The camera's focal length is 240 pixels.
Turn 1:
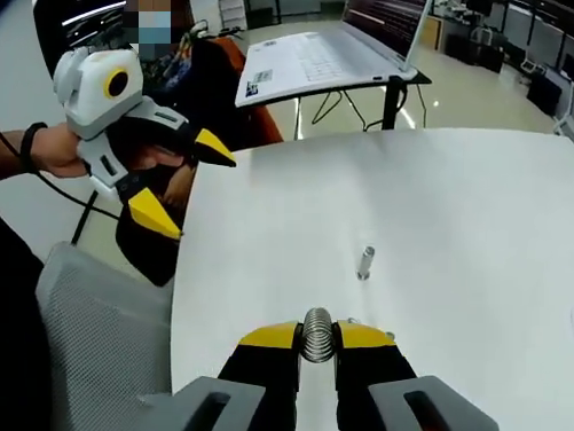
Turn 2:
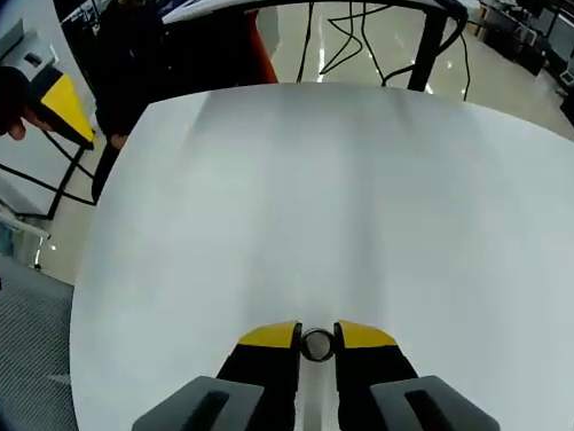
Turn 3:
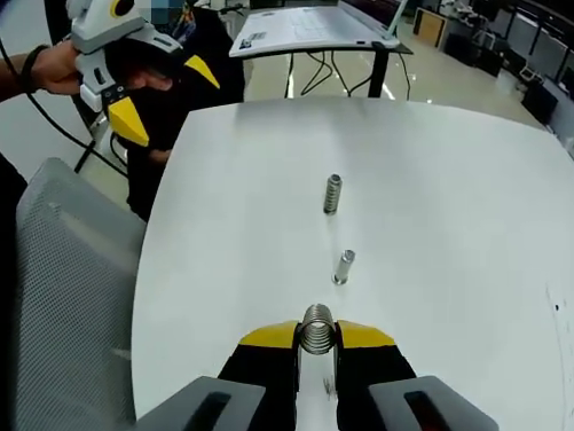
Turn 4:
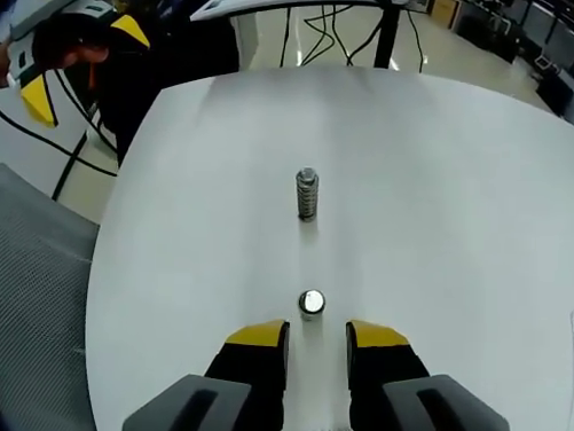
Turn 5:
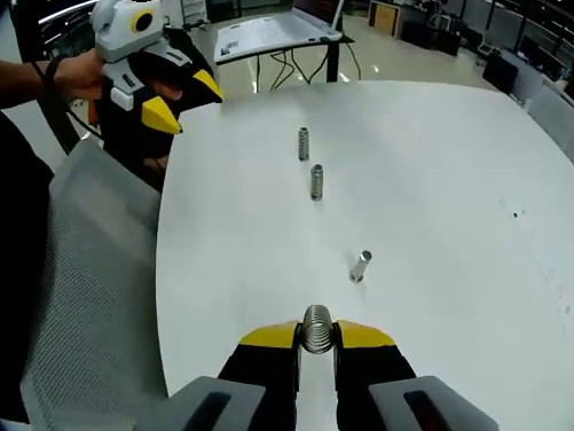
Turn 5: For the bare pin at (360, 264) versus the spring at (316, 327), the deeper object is the bare pin.
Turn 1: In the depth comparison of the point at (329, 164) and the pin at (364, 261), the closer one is the pin at (364, 261).
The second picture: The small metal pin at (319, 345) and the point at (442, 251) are 12.5 cm apart.
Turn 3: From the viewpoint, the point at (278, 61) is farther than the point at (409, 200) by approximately 221.7 cm.
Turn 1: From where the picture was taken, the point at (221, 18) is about 426.4 cm away.
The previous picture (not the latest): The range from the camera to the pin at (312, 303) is 12.2 cm.
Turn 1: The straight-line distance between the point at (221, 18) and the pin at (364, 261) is 648.3 cm.
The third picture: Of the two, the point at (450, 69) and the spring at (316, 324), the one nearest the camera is the spring at (316, 324).
